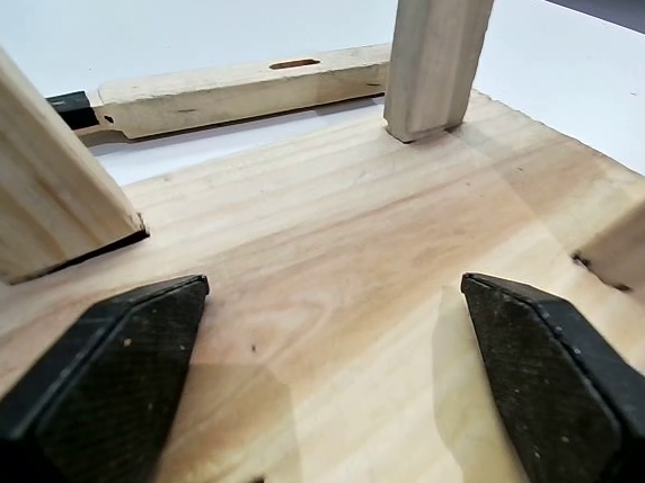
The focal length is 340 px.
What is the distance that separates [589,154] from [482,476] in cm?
15.4

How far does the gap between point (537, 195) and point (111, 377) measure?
15.3cm

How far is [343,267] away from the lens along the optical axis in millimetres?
110

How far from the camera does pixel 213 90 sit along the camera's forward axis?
0.188 m

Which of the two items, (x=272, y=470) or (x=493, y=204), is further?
(x=493, y=204)

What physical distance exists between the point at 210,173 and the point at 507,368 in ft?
0.416

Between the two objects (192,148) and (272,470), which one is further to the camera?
(192,148)

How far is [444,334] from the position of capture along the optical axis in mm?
95

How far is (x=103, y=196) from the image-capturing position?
114mm

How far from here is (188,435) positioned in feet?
0.248

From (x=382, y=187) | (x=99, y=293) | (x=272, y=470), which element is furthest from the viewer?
(x=382, y=187)

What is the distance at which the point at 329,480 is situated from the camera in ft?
0.227

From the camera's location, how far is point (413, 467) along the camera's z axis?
0.255 ft

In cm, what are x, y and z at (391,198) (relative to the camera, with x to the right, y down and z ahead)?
(2.7, -1.7, 13.5)

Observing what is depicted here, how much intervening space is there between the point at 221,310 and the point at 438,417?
0.211ft

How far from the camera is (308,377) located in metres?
0.085

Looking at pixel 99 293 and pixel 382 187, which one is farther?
pixel 382 187

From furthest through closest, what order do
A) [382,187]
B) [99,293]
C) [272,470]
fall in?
1. [382,187]
2. [99,293]
3. [272,470]

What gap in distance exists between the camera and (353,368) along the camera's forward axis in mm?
87

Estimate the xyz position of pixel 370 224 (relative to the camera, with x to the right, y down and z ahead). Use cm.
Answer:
(1.7, -0.6, 12.5)

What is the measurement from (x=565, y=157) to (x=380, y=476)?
15.8 cm

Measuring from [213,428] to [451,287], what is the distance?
0.078 metres

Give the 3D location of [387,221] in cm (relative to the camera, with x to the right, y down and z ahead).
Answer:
(2.4, -0.7, 12.6)
